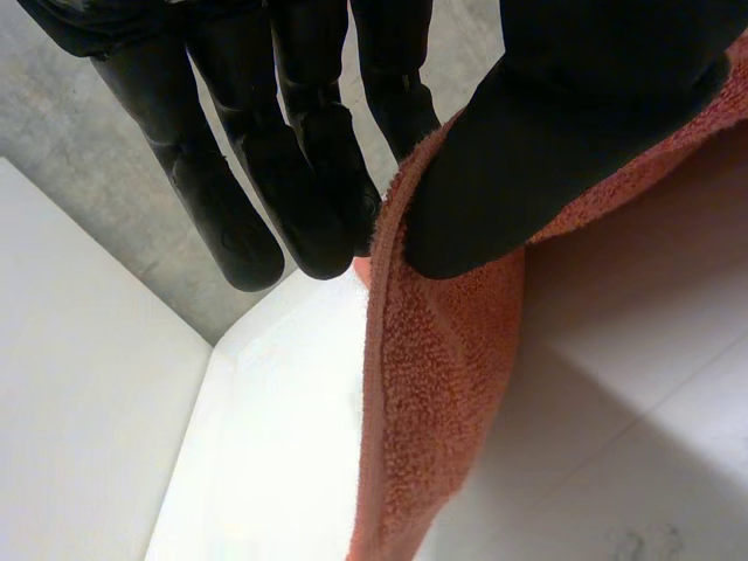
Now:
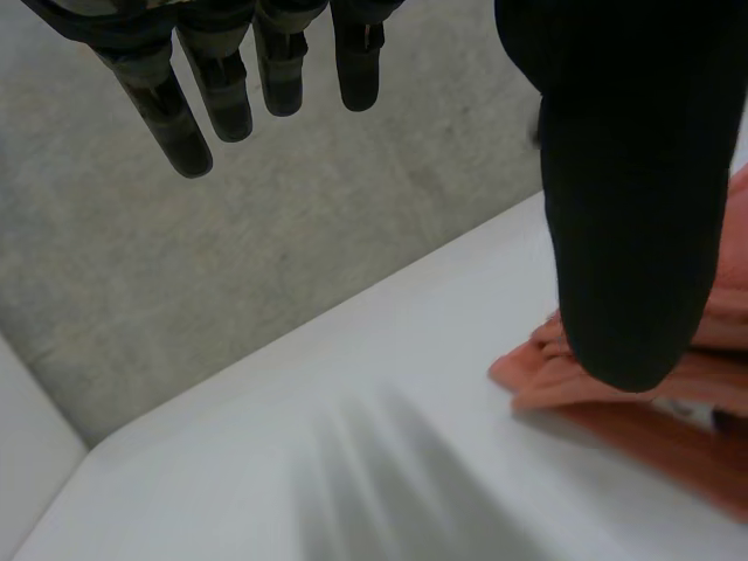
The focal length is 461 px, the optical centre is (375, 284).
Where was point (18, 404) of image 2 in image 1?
[145, 310]
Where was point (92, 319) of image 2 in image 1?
[185, 225]
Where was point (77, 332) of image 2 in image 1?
[174, 240]
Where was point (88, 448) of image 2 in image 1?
[212, 345]
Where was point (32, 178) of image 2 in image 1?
[92, 92]
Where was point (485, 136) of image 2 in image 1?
out of view
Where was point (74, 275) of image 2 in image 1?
[157, 185]
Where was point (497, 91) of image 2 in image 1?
out of view
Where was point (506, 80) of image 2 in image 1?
out of view
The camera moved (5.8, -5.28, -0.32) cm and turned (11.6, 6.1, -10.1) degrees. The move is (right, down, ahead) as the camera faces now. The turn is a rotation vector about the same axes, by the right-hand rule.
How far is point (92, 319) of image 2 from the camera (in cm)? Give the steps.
Match in image 1: (185, 225)
Lens distortion: small
Without the rotation = (185, 225) rotated by (-11.6, -6.1, 10.1) degrees = (134, 280)
Disparity in x = 134 - 92 = 42 px
Pixels from centre = 134 - 375 = -241 px
Depth = (focal length * move right - pixels from centre * move ahead) / disparity = (461 * 5.8 - (-241) * (-0.32)) / 42 = (2673.8 - 77.12) / 42 = 2596.68 / 42 = 61.8 cm
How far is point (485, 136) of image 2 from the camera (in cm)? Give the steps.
Match in image 1: out of view, so can't triangulate
Depth ≈ 71.0 cm
